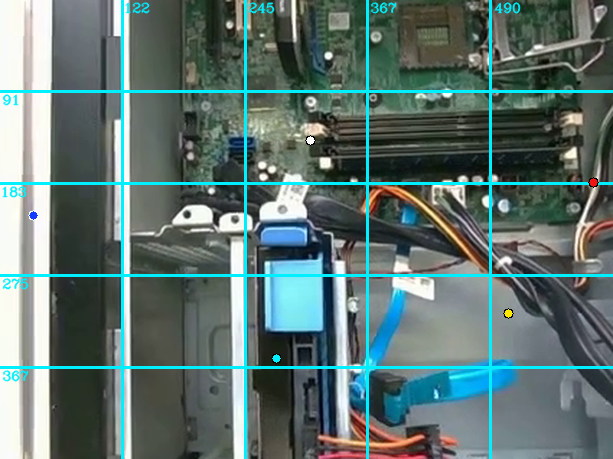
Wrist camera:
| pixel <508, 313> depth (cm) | 36 |
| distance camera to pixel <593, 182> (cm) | 34 |
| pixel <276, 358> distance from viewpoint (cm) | 21 |
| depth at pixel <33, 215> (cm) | 39 |
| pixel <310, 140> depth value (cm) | 36 |
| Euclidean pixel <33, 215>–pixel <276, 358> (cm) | 26 |
